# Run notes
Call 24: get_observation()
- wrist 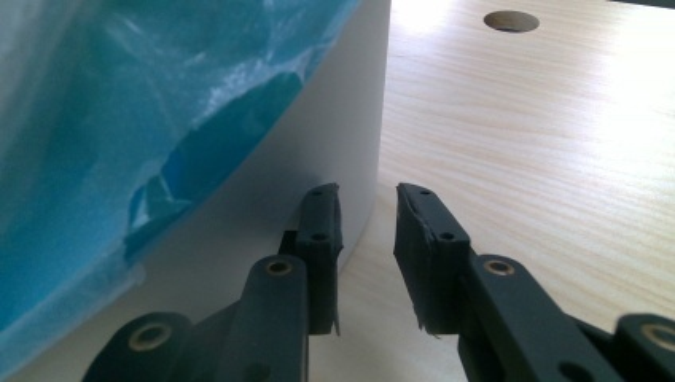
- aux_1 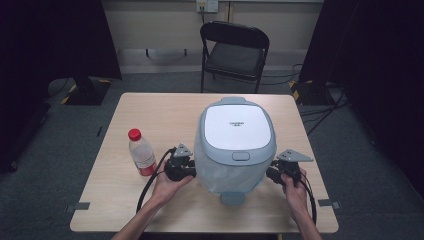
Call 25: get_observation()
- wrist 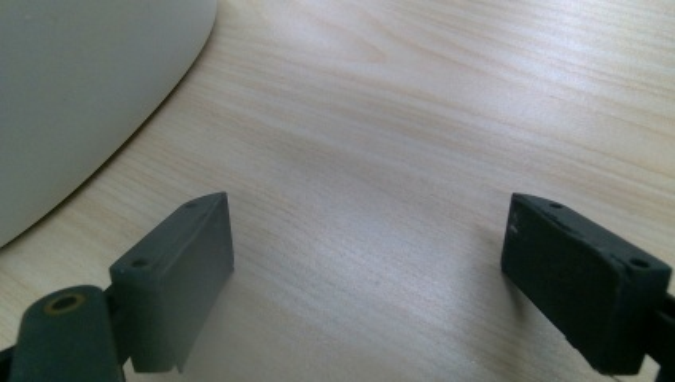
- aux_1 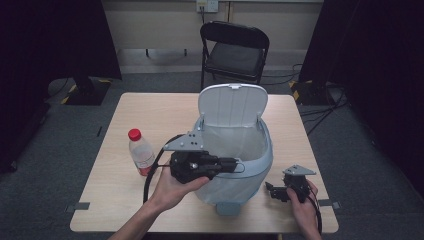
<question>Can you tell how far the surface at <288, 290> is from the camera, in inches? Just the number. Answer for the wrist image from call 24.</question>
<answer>2.5</answer>
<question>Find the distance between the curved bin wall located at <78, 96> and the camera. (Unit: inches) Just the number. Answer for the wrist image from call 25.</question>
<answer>4.6</answer>
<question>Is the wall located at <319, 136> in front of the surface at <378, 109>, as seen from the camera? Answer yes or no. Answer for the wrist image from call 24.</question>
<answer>Yes.</answer>
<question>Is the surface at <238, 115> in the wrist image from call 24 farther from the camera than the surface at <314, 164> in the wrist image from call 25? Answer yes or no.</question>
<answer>No.</answer>
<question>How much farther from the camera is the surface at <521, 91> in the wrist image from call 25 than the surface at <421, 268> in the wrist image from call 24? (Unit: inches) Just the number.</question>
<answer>2.5</answer>
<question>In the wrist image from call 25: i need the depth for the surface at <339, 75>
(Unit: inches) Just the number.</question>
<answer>5.9</answer>
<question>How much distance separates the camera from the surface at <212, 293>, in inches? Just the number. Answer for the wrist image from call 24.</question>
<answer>3.4</answer>
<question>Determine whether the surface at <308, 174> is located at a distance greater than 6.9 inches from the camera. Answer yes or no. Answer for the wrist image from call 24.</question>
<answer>No.</answer>
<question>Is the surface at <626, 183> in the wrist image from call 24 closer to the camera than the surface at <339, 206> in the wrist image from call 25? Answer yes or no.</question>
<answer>No.</answer>
